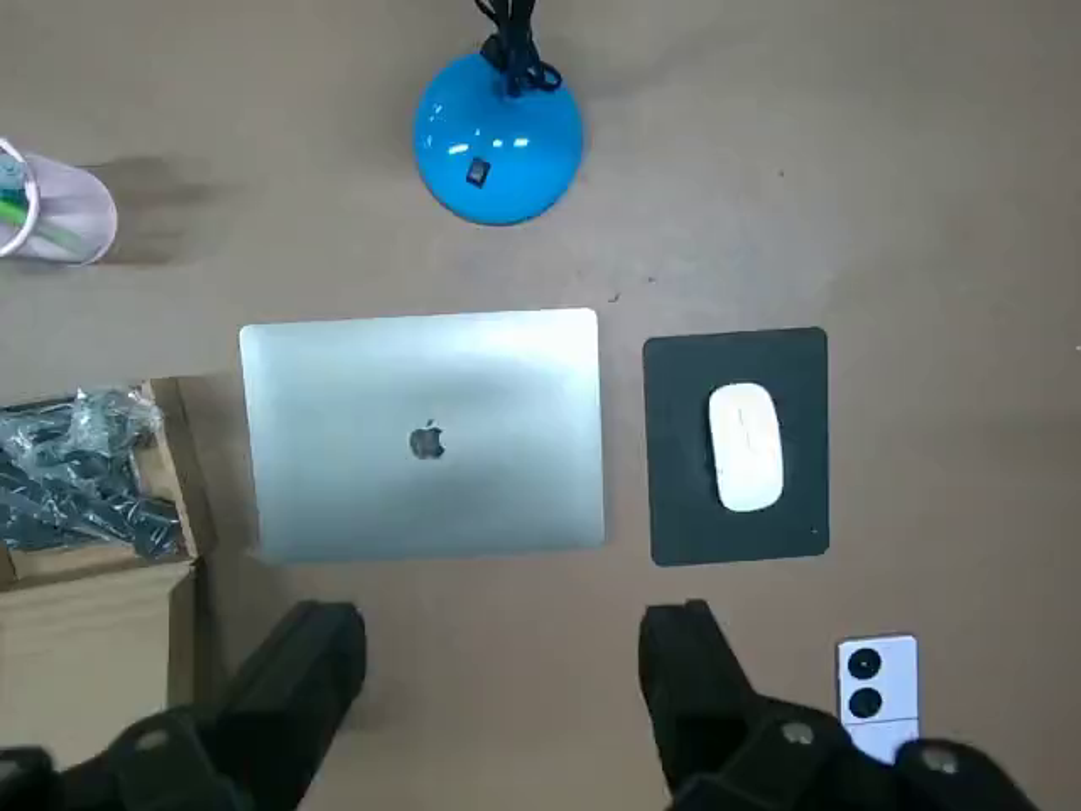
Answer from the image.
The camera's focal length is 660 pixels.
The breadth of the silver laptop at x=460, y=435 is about 0.21 m.
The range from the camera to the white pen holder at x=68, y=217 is 0.49 m.
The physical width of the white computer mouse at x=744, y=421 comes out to 0.06 m.
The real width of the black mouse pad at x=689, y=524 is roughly 0.16 m.
